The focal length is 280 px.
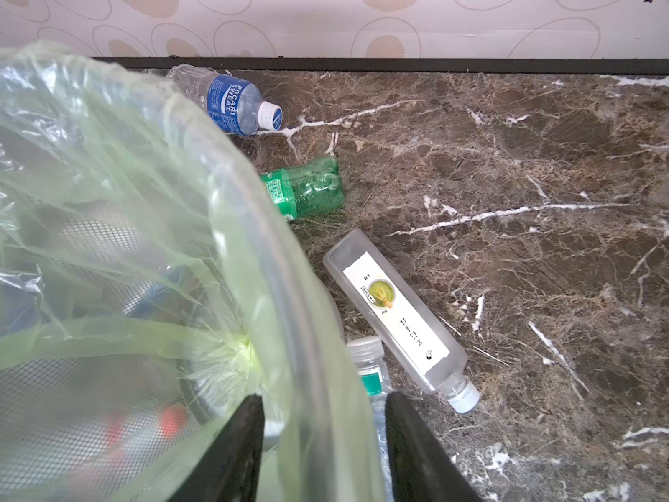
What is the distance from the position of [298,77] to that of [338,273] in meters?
0.292

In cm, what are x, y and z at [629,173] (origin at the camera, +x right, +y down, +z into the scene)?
(34.7, -8.6, 34.4)

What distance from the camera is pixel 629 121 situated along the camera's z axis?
0.353m

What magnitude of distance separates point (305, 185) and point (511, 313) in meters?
0.275

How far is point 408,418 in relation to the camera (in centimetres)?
8.0

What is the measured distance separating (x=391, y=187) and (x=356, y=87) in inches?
5.90

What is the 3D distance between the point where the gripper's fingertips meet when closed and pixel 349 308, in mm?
260

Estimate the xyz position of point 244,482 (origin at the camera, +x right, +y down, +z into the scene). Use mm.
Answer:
(-26, 61, 79)

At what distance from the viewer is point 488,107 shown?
375 mm

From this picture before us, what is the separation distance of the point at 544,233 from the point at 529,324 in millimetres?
102

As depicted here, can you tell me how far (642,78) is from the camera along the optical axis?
0.360 metres

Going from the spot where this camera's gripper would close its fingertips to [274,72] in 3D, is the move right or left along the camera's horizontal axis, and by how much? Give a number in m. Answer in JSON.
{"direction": "left", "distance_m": 0.087}

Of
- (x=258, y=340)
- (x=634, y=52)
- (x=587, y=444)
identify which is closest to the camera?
(x=258, y=340)

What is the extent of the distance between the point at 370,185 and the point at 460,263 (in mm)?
144

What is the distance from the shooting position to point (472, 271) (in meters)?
0.344

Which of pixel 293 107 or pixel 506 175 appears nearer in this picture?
pixel 506 175

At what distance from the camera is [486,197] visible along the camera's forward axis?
357mm

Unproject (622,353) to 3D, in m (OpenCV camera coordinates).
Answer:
(0.309, 0.103, 0.314)

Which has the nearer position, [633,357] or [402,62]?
[633,357]

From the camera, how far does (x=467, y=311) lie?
13.28 inches

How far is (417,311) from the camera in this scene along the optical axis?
28.8 cm

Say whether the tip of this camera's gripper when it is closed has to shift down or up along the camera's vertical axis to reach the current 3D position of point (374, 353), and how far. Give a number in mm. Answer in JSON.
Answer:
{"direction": "down", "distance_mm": 52}

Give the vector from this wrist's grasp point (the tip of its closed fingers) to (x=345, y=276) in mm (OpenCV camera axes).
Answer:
(15, -24, 208)

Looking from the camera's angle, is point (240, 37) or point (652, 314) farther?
point (240, 37)

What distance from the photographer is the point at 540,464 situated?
0.305 meters

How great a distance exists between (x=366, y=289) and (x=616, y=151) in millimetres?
345

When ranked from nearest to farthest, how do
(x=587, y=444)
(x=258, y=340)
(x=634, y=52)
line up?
(x=258, y=340) < (x=587, y=444) < (x=634, y=52)
